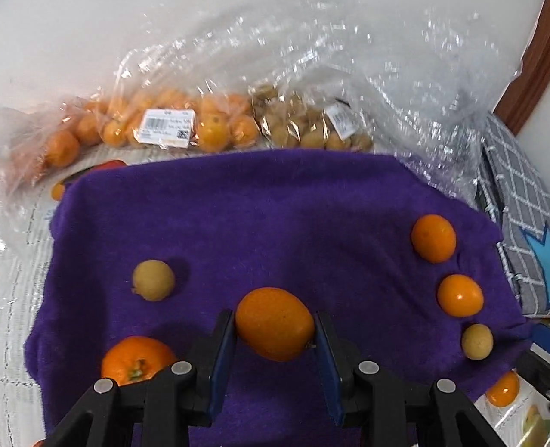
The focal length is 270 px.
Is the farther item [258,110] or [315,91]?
[258,110]

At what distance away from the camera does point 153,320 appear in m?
0.14

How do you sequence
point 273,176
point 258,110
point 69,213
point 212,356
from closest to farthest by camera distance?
point 212,356 → point 69,213 → point 273,176 → point 258,110

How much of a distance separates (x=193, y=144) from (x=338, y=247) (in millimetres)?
157

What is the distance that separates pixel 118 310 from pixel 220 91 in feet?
0.73

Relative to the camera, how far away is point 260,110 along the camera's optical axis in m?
0.26

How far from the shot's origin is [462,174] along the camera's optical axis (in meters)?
0.21

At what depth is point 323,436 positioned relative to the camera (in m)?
0.11

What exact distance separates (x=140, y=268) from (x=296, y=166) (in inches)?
5.37

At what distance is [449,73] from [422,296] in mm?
204

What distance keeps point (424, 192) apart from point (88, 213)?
0.931ft

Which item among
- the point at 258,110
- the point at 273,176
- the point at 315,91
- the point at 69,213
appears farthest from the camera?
the point at 258,110

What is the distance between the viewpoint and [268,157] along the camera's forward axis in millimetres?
197

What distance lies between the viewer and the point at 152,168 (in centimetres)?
17.6

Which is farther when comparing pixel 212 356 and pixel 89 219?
pixel 89 219

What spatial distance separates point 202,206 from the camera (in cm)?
19.3

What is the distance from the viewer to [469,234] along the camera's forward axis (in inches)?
7.46

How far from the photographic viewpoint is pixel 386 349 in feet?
0.48

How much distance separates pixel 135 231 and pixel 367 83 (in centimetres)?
24.6

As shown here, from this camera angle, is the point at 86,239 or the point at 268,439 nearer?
the point at 268,439

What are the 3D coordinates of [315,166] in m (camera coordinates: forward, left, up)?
(0.210, -0.033, 0.046)

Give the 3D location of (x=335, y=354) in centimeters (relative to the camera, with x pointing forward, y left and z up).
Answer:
(8.0, -2.1, -4.4)

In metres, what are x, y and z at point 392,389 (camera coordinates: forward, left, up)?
(0.061, -0.035, -0.048)
